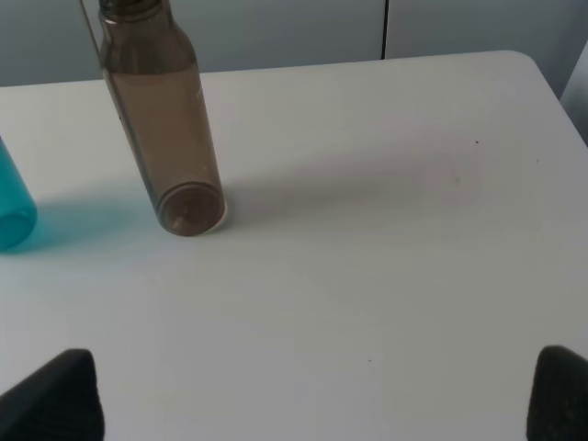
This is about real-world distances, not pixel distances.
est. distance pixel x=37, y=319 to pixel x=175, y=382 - 12.7 centimetres
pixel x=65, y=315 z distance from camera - 43.6 centimetres
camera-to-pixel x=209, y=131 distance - 44.0 centimetres
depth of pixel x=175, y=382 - 39.3 centimetres
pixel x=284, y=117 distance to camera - 59.1 centimetres
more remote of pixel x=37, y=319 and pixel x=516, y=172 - pixel x=516, y=172
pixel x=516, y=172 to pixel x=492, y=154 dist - 3.0 centimetres
